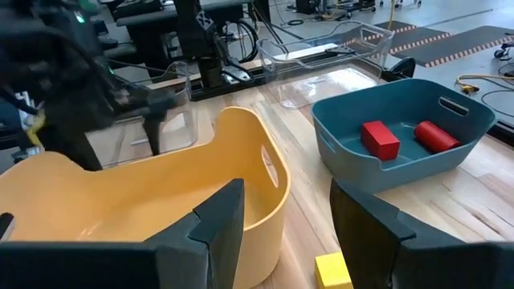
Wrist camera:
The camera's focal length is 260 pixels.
Estimate how much forward motion is left before the fingertips draw even with the yellow block. 0.084 m
My fingers vs the yellow block: how far apart, left to right? right 0.054 m
Before grasping, in my camera's picture, do I need to go up or down to point straight at the yellow block? down
